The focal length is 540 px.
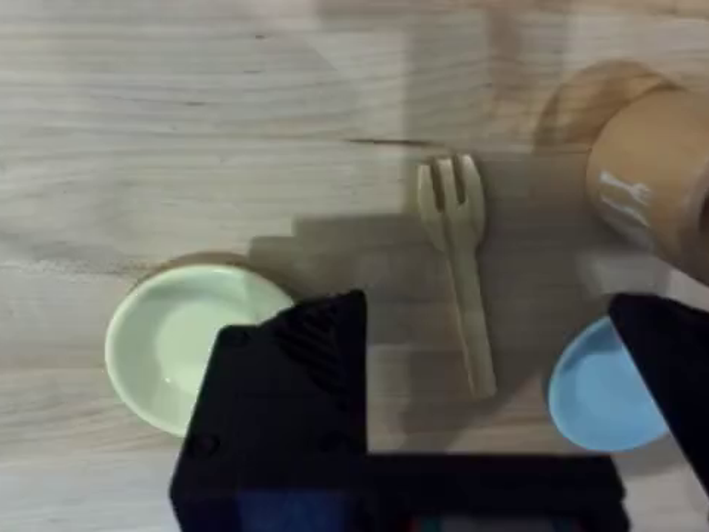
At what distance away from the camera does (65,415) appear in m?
0.23

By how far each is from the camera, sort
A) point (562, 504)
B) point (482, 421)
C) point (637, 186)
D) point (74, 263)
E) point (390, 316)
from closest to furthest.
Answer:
1. point (562, 504)
2. point (637, 186)
3. point (74, 263)
4. point (390, 316)
5. point (482, 421)

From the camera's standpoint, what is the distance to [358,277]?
0.715 ft

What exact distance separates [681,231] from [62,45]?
20.3cm

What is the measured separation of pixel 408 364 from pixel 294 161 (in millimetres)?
102

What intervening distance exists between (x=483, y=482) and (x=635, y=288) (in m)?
0.18

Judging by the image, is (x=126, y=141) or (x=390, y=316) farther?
(x=390, y=316)

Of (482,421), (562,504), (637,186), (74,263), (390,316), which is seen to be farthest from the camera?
(482,421)

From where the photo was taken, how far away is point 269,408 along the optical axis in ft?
0.38

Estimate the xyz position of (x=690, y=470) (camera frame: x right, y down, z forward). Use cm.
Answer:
(18.3, 11.1, 28.6)

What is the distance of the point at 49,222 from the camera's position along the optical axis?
0.20 m

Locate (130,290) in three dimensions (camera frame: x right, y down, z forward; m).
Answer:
(-0.086, 0.009, 0.209)

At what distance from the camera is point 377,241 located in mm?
213

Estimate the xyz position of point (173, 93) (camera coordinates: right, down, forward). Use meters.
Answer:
(-0.061, -0.058, 0.184)

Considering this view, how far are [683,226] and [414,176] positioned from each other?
0.09 m

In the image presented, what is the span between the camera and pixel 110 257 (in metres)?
0.20

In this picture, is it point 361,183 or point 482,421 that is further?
point 482,421

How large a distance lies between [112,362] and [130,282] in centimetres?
3.1

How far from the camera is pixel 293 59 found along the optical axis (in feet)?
0.60

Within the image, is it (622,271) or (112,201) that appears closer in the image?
(112,201)

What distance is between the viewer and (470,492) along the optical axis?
9.0 centimetres

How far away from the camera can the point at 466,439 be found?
25.8 cm

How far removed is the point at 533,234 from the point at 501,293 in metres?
0.03
